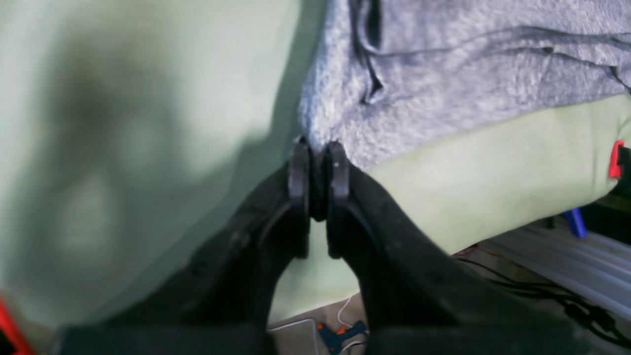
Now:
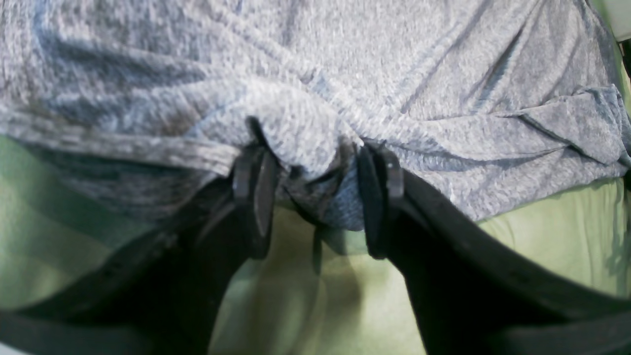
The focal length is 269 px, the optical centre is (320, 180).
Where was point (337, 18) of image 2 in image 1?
out of view
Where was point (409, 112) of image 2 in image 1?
out of view
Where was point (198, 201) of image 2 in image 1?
on the gripper
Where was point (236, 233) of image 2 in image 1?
on the gripper
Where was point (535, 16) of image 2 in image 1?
out of view
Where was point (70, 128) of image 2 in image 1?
out of view
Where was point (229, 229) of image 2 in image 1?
on the gripper
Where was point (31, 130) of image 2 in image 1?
out of view
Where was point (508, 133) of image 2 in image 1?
out of view
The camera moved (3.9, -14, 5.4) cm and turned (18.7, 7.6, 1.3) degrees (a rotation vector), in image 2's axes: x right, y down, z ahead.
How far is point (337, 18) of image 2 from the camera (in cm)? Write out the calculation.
In image 1: out of view, so can't triangulate
Depth: about 14.1 cm
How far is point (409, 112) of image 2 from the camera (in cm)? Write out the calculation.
In image 1: out of view, so can't triangulate
Depth: about 15.9 cm
